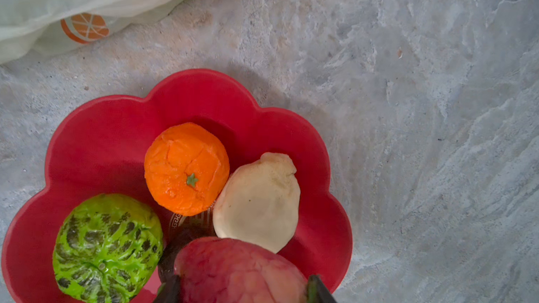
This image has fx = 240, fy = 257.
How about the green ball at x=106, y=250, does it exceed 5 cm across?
yes
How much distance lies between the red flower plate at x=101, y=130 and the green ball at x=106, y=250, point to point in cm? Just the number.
8.2
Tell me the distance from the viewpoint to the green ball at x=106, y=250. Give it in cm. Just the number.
15.4
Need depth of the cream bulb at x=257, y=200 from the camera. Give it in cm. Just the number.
17.5
